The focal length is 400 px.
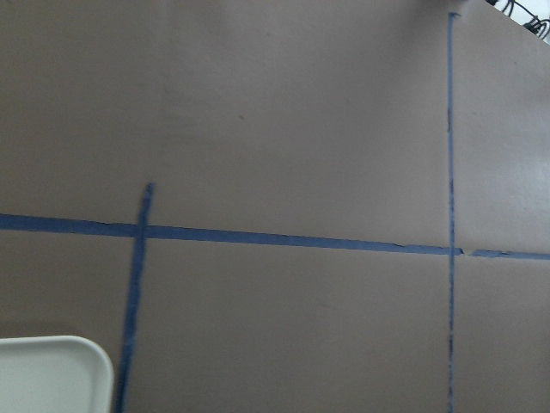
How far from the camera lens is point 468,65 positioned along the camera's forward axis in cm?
58.9

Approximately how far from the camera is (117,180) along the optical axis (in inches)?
11.73

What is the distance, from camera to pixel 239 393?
0.34 m

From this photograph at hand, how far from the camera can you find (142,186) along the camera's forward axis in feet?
1.01

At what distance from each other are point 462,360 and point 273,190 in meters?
0.37

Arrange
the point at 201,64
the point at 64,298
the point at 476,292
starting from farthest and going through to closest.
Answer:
the point at 476,292 > the point at 201,64 > the point at 64,298

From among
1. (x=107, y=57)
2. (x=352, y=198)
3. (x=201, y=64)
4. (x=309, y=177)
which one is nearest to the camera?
(x=107, y=57)

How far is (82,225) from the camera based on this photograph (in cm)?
28.2

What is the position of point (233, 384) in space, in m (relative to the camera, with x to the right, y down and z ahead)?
(-0.036, 0.149, 0.341)

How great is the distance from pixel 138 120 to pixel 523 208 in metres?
0.62

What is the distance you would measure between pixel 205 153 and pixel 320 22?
0.20 metres

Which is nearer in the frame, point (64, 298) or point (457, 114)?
point (64, 298)

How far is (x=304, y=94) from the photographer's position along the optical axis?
40.7cm

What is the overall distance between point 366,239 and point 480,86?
0.34m

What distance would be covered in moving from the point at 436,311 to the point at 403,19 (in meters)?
0.37

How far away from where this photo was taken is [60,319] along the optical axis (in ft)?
0.89

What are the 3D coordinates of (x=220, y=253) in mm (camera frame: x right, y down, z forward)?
(-47, 38, 342)

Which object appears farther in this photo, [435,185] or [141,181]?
[435,185]

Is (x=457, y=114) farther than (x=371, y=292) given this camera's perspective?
Yes

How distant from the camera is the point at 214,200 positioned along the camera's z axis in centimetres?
34.2

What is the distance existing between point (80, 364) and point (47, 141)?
0.505 ft

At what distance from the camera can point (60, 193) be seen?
276 mm

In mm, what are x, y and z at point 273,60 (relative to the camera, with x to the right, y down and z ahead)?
(-2, -143, 388)
